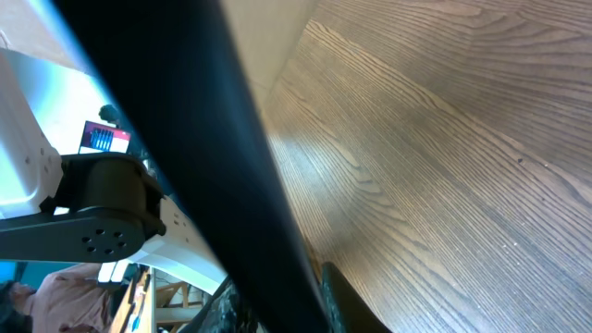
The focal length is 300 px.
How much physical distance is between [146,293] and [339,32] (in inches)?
66.36

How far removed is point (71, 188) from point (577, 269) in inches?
18.27

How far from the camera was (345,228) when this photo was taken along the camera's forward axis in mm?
512

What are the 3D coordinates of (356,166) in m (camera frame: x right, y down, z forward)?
(0.111, 0.003, 0.527)

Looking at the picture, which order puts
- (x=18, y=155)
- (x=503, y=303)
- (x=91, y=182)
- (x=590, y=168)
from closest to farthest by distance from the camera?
(x=18, y=155)
(x=91, y=182)
(x=590, y=168)
(x=503, y=303)

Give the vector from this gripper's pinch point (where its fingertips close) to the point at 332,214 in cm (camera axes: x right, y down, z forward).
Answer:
(7.1, 5.4, 45.2)

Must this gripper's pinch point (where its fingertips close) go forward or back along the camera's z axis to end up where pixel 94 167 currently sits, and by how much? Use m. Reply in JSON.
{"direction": "forward", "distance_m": 0.181}

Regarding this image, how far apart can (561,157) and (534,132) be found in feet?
0.122

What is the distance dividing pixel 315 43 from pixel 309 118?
204 mm

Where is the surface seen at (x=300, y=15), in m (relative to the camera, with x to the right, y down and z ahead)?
(0.018, -0.392, 0.781)

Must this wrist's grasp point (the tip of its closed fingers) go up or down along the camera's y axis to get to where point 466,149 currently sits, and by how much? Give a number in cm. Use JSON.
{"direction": "up", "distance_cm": 5.5}

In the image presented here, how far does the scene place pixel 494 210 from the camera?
337 millimetres

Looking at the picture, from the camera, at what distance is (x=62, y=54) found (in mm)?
670

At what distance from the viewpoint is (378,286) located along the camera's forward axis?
43.3 centimetres

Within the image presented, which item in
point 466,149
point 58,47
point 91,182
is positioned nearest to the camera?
point 91,182

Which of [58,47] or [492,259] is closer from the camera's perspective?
[492,259]

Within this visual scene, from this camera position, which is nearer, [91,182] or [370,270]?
[91,182]

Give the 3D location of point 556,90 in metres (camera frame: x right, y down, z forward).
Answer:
(0.280, -0.080, 0.317)

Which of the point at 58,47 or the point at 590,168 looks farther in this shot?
the point at 58,47

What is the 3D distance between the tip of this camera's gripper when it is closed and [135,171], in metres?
0.253

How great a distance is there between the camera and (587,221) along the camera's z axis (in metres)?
0.274

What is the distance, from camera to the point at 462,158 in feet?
1.249

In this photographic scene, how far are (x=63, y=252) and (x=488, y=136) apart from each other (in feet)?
1.492

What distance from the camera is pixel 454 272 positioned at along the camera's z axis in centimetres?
35.5

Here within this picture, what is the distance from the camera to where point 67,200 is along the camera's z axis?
258mm

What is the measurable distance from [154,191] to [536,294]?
0.393 metres

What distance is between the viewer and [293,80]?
781mm
